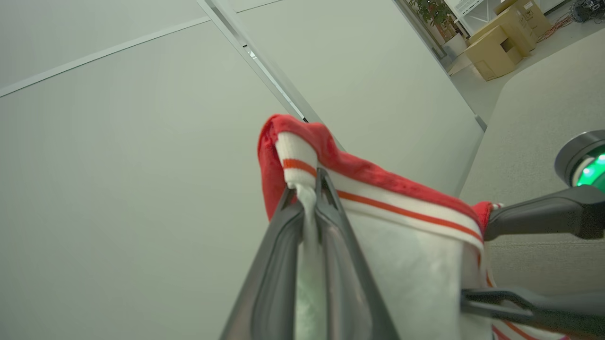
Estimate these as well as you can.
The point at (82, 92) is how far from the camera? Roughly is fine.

The point at (82, 92) sits about 0.50 meters away.

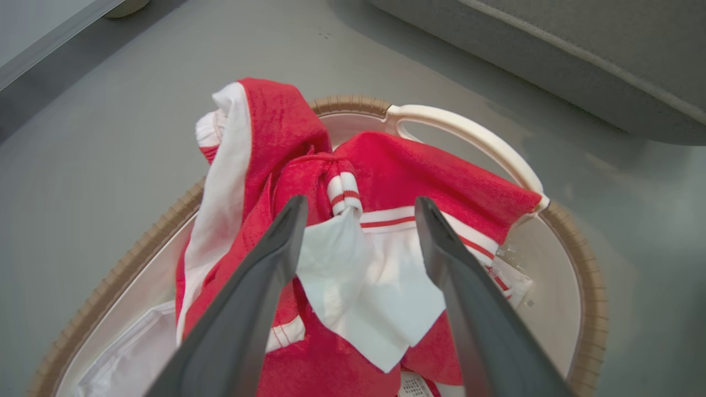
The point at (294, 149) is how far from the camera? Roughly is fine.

The point at (294, 149) sits about 0.17 meters away.

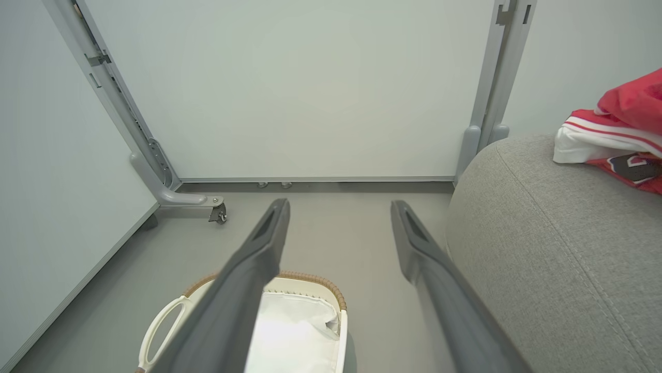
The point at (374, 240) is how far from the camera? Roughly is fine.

The point at (374, 240) sits about 0.73 meters away.

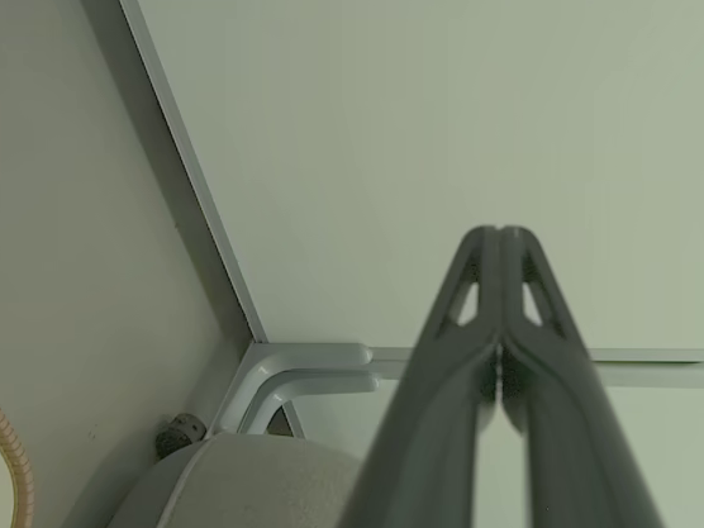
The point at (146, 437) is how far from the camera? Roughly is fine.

The point at (146, 437) sits about 0.90 meters away.

